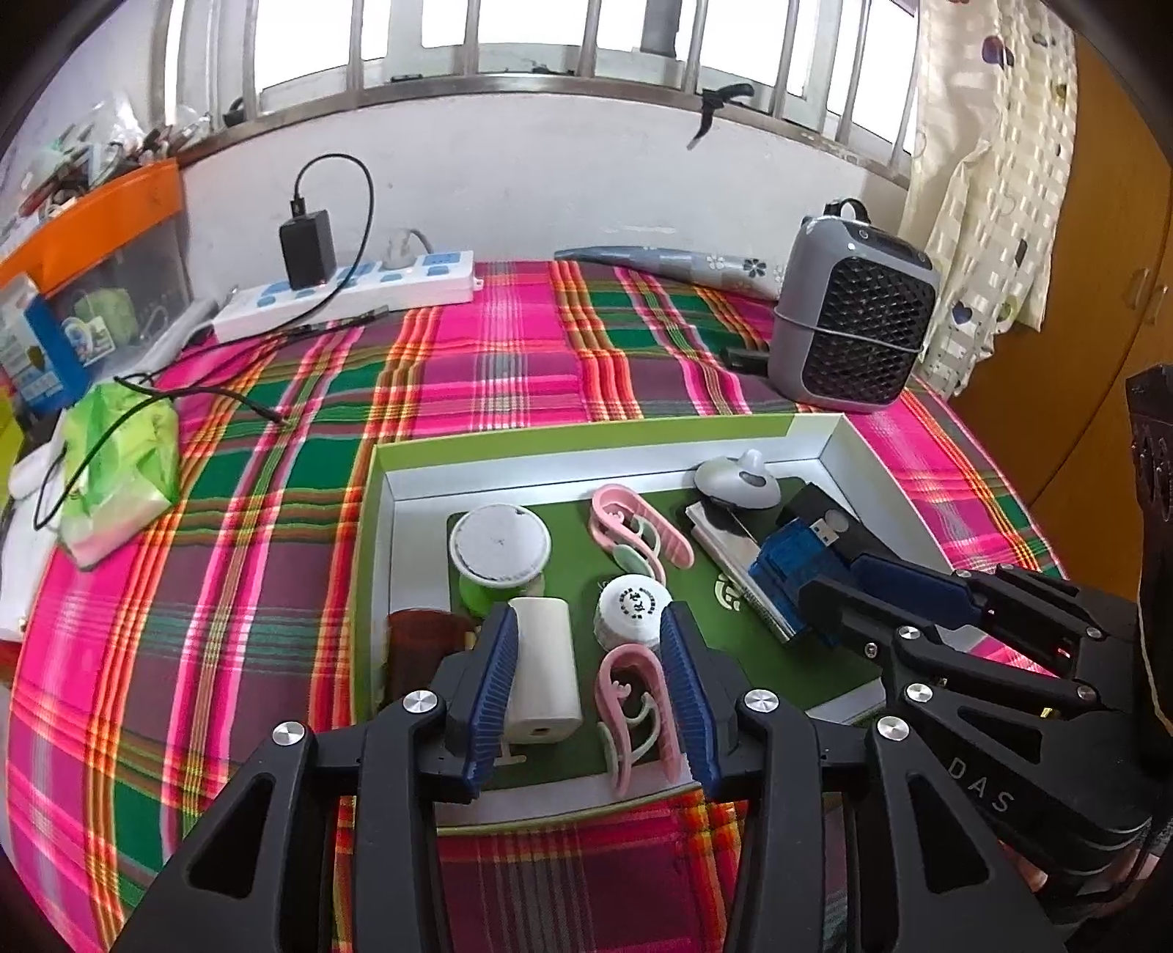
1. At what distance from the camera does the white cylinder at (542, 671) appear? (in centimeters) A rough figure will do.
12 cm
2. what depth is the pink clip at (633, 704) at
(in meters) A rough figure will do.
0.14 m
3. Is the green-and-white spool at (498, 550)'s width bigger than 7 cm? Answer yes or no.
no
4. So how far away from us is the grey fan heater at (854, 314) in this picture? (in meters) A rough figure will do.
0.22 m
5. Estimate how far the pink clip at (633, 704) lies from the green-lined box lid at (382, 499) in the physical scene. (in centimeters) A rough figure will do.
13 cm
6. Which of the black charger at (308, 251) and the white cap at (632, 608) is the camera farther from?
the black charger
